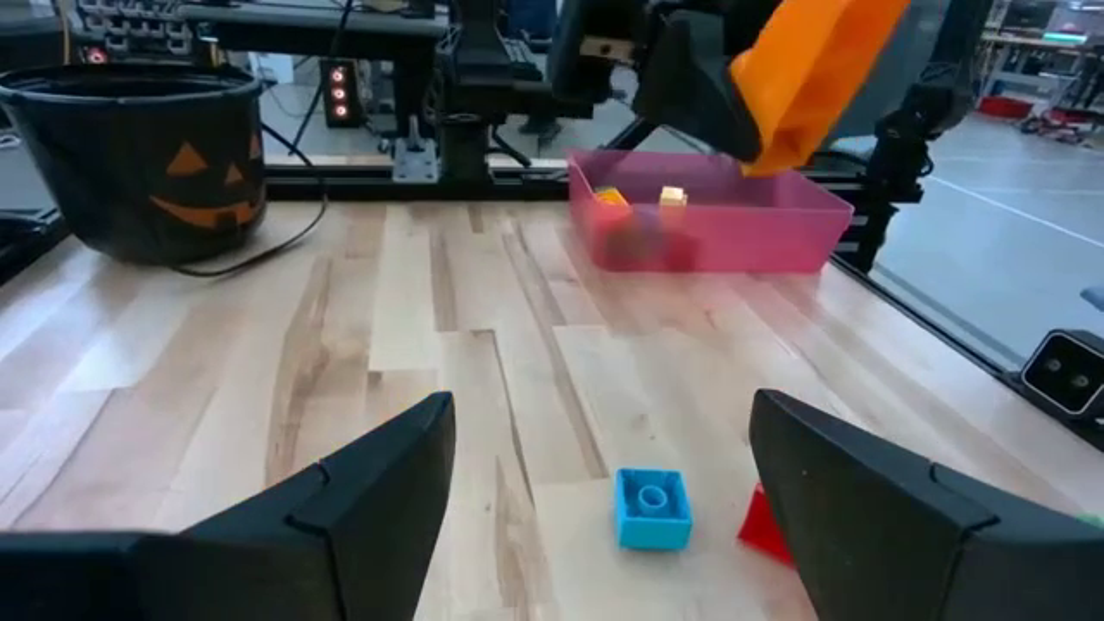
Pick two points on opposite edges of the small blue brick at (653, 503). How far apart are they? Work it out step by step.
Actual size ≈ 3.6 cm
Opposite edges: (653, 470), (653, 549)
Apparent size = 549 - 470 = 79 px
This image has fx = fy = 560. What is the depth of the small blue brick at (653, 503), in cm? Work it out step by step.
Distance from the camera = focal length × actual size / apparent size = 560 × 3.6 / 79 = 25.5 cm
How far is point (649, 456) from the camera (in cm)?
31.5
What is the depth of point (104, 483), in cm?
26.8
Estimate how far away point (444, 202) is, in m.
0.636
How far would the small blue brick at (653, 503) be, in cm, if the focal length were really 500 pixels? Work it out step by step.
Distance from the camera = focal length × actual size / apparent size = 500 × 3.6 / 79 = 22.8 cm
